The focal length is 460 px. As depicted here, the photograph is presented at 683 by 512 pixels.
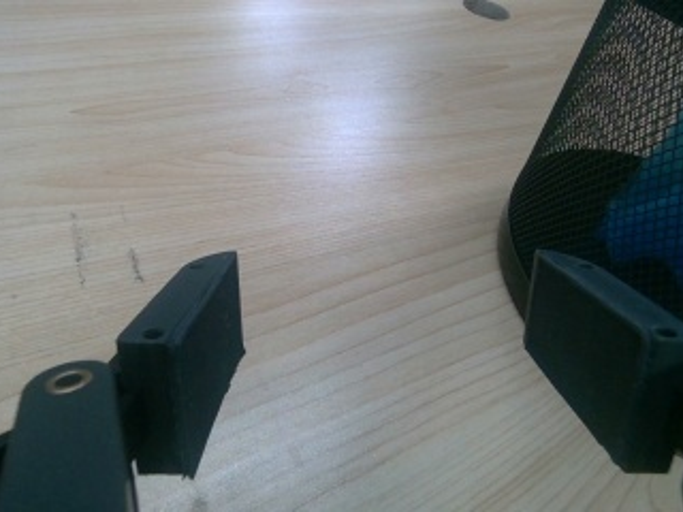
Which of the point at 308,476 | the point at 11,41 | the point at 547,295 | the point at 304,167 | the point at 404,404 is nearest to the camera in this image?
the point at 547,295

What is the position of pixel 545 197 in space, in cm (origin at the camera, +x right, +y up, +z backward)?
(8.7, 2.5, -19.8)

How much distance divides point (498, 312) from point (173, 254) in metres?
0.149

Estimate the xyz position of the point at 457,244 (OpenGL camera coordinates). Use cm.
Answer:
(6.0, 0.6, -23.9)

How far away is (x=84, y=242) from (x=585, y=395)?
195 mm

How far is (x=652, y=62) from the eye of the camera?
0.151 meters

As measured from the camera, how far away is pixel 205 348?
80 millimetres

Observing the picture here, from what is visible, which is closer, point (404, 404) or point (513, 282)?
point (404, 404)

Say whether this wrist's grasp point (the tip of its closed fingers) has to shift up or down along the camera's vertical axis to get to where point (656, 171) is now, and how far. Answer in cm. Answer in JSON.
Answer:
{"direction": "up", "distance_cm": 3.5}

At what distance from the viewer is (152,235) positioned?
0.206 metres

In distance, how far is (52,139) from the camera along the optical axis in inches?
9.18

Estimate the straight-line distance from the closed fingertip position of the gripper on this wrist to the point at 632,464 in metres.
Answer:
0.061

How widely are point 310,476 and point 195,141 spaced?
0.181 m

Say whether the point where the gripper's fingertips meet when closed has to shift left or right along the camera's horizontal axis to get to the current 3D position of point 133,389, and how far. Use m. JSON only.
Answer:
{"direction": "left", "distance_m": 0.040}

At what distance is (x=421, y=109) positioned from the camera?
317 mm

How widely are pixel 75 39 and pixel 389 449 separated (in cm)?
31.3

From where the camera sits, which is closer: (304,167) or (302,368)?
(302,368)

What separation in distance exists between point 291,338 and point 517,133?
0.228 metres

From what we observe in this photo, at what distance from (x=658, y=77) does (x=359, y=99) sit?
190 mm

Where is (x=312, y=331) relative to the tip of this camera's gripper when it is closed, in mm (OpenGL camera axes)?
(-21, -24, -77)

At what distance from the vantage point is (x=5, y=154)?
0.726 feet

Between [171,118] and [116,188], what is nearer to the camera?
[116,188]

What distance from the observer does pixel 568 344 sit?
87 mm

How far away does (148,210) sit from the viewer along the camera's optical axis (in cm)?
21.5

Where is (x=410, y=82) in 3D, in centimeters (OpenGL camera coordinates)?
(5.1, 12.8, -34.0)

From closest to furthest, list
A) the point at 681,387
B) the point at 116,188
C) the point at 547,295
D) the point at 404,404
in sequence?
1. the point at 681,387
2. the point at 547,295
3. the point at 404,404
4. the point at 116,188

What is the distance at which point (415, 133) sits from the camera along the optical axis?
0.971ft
